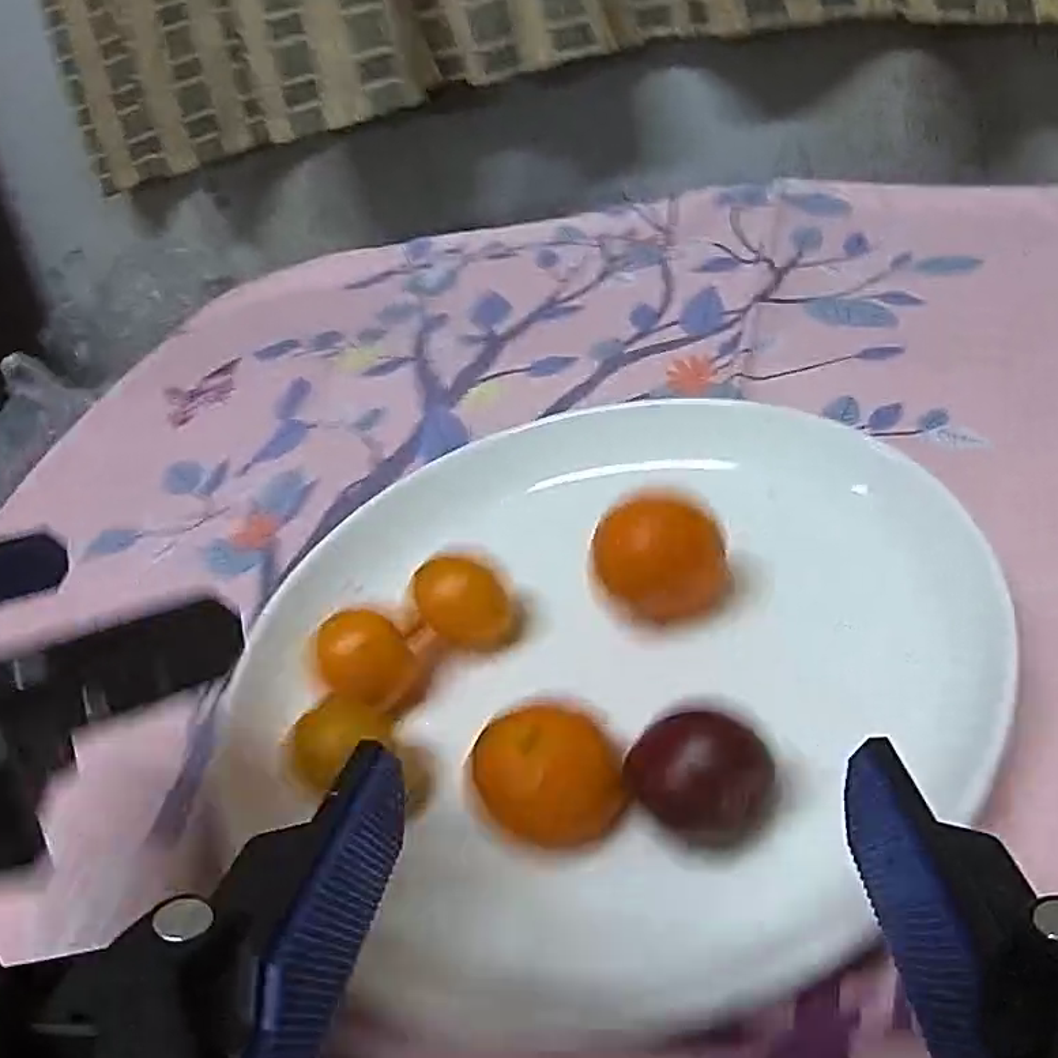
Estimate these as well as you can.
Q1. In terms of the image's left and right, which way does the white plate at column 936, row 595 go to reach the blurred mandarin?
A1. Left

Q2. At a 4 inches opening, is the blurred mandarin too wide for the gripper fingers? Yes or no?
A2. No

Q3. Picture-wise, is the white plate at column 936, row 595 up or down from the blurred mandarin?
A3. Up

